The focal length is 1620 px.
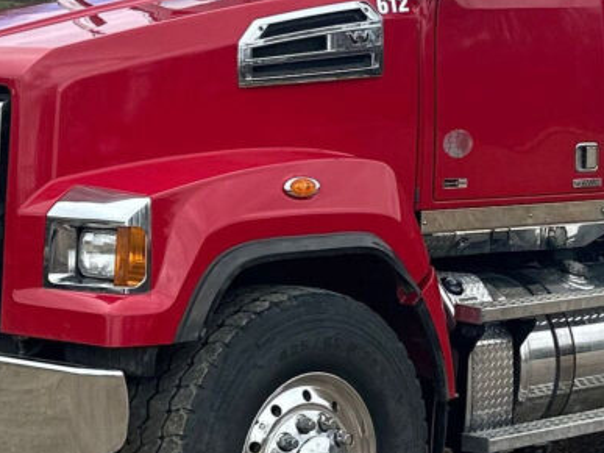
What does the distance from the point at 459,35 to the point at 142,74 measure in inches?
52.3

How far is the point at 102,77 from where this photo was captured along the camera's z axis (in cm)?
505

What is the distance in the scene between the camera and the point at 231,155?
523cm

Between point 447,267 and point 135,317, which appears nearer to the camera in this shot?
point 135,317

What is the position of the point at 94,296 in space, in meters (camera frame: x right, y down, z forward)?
(-0.59, 0.20, 4.77)

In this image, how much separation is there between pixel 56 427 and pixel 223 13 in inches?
58.3

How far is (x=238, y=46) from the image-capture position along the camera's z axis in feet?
17.5

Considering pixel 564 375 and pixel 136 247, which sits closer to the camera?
pixel 136 247

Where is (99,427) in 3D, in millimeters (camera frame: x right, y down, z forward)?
(-574, 572, 4716)

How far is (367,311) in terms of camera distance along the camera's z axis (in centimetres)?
534

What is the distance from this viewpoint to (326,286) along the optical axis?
18.5ft

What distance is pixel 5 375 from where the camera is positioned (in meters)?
4.85

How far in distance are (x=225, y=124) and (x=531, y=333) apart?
5.00ft

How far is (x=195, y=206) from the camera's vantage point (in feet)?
16.0

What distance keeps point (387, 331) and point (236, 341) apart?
66 centimetres

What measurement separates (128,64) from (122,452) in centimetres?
119

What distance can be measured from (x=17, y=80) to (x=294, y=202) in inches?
36.0

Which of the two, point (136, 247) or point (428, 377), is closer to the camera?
point (136, 247)

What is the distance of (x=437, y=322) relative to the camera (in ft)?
18.4

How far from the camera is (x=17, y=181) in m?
4.92

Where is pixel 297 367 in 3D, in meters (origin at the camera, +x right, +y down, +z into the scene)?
(-0.01, 0.44, 5.10)
